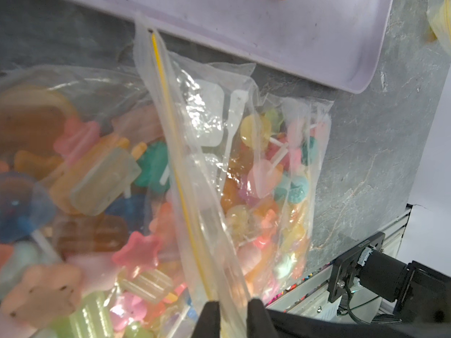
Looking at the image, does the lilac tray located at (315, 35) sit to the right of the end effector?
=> Yes
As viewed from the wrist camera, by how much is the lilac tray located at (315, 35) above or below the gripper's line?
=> Up: 0.095 meters
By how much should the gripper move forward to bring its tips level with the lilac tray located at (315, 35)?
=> Approximately 0.142 meters
